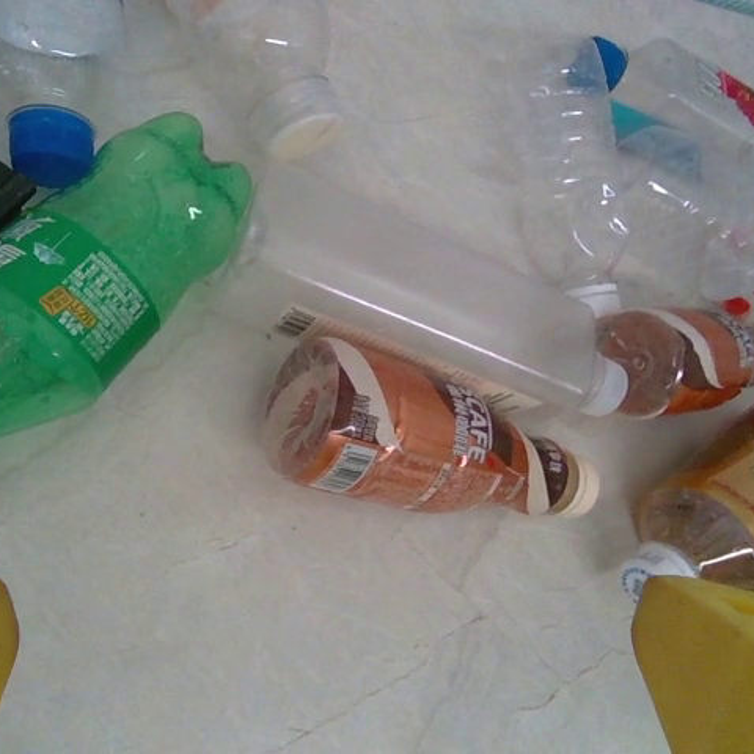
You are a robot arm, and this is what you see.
- Report the distance the white-labelled bottle at column 336, row 266 lies ahead of the fingertips along the gripper's heading. Use inches.
- ~6.6 inches
- left shift needed to align gripper with the green bottle at column 51, row 310?
- yes
- If the hand keeps moving straight where it points, how far until the fingertips are level with the green bottle at column 51, row 310 (inches)?
- ~4.4 inches
